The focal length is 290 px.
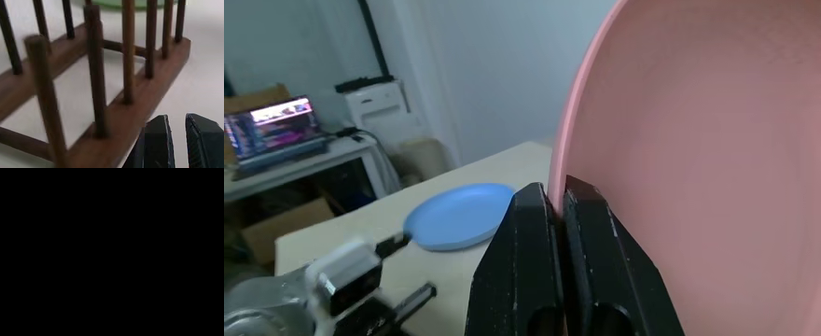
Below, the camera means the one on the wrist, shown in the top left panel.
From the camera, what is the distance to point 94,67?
0.155 m

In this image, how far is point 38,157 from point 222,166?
0.148m

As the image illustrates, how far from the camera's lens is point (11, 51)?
24.1cm

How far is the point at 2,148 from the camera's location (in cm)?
20.1

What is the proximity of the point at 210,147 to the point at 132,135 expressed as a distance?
0.407 ft

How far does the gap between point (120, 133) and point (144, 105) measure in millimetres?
36

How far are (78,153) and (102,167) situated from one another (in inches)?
0.69

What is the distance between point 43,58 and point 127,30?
7.6 centimetres

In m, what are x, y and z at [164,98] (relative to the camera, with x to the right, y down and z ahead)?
(0.045, 0.012, 0.240)

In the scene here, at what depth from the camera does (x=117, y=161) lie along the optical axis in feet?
0.584

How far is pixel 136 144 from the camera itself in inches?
3.17

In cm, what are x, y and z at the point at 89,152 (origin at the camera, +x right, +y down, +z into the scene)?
(-1.3, 4.0, 17.1)

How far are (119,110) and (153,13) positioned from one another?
0.242ft

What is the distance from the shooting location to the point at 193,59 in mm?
294

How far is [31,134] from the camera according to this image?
0.695ft

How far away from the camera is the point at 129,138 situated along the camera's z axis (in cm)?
19.0

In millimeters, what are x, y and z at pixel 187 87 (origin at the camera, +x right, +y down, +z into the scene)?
(67, 3, 252)

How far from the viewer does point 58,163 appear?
0.145m
